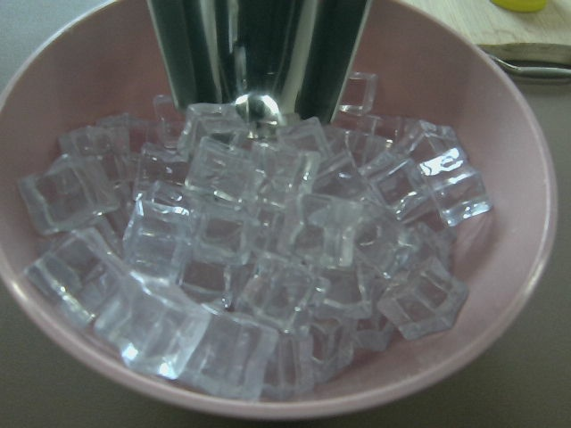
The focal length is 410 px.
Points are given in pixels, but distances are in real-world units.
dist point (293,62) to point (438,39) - 0.078 m
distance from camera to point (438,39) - 0.191 m
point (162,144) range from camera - 0.197 m
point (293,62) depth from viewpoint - 0.158 m
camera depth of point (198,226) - 0.171 m
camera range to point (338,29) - 0.146 m
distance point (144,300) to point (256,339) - 0.042 m
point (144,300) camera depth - 0.146 m
